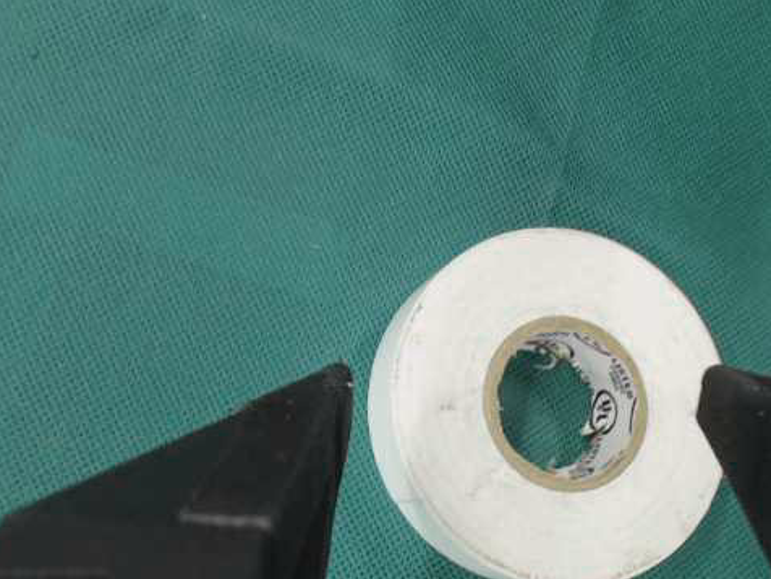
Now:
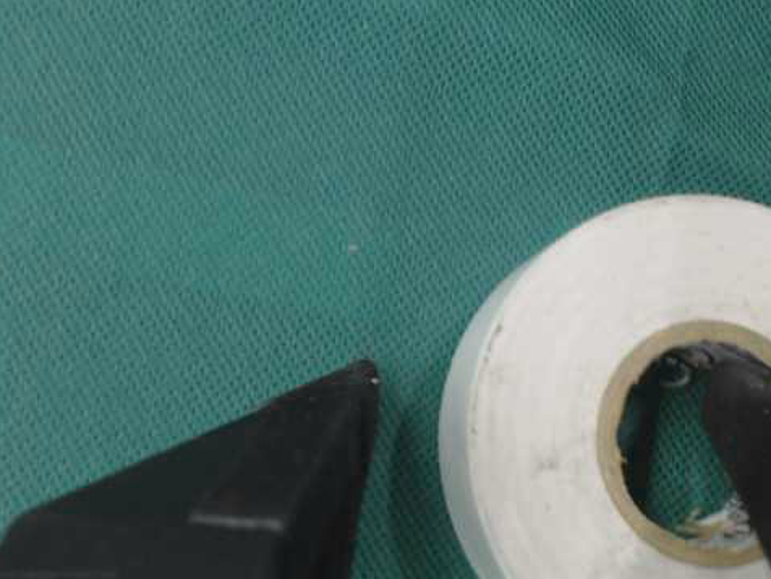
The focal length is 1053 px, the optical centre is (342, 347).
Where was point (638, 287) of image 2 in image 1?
[521, 287]
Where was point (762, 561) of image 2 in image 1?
[594, 491]
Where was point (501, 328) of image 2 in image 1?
[421, 306]
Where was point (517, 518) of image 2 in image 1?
[422, 441]
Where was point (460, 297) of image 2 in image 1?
[392, 290]
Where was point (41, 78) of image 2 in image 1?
[96, 98]
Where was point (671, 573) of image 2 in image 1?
[529, 492]
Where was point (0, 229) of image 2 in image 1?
[55, 205]
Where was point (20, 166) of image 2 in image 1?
[74, 160]
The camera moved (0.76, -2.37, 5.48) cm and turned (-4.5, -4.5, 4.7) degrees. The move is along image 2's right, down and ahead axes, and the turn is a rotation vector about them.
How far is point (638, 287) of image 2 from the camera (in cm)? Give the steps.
Same point in image 1: (521, 287)
Lens distortion: small
Corrected for the turn = (521, 287) rotated by (4.5, 4.5, -4.7) degrees = (600, 184)
Shift in y = 184 - 287 = -103 px
Pixels from centre = 184 - 347 = -163 px
Depth = (focal length * move down - pixels from centre * move ahead) / shift = (1053 * (-2.37) - (-163) * 5.48) / (-103) = (-2495.61 - (-893.24)) / (-103) = -1602.37 / (-103) = 15.6 cm
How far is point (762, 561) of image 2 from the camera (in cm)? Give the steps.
Same point in image 1: (594, 491)
Lens distortion: small
Corrected for the turn = (594, 491) rotated by (4.5, 4.5, -4.7) degrees = (689, 385)
Shift in y = 385 - 561 = -176 px
Pixels from centre = 385 - 347 = 38 px
Depth = (focal length * move down - pixels from centre * move ahead) / shift = (1053 * (-2.37) - 38 * 5.48) / (-176) = (-2495.61 - 208.24) / (-176) = -2703.85 / (-176) = 15.4 cm
